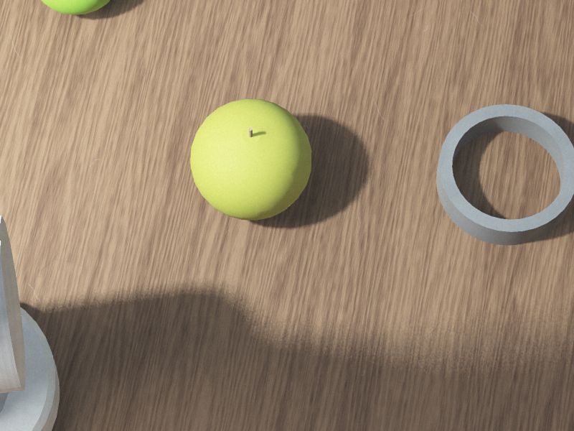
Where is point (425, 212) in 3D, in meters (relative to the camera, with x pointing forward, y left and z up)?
(1.335, -0.094, 0.002)

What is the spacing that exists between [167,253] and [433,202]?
0.602 ft

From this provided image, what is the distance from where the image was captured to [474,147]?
4.441ft

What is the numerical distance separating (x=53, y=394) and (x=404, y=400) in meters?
0.227

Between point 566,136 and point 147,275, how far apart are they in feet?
0.975

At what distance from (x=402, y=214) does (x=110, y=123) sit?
0.211m

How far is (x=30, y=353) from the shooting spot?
49.47 inches

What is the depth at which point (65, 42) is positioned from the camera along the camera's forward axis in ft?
4.534

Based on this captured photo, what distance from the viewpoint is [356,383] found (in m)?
1.287

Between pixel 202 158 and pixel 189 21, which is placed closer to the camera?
pixel 202 158

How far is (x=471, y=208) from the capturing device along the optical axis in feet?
4.297

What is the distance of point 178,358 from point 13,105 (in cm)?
21.8

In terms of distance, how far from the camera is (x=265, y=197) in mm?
1279

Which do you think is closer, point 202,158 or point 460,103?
point 202,158

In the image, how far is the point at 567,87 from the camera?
4.501 ft

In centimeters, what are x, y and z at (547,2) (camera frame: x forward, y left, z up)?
(139.8, -18.4, 15.1)

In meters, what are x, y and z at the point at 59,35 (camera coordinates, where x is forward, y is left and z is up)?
(1.384, 0.159, 0.126)

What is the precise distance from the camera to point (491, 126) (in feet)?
4.423

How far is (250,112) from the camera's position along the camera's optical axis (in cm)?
128.3

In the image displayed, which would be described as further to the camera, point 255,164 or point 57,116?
point 57,116

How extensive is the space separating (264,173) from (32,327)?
0.179 meters
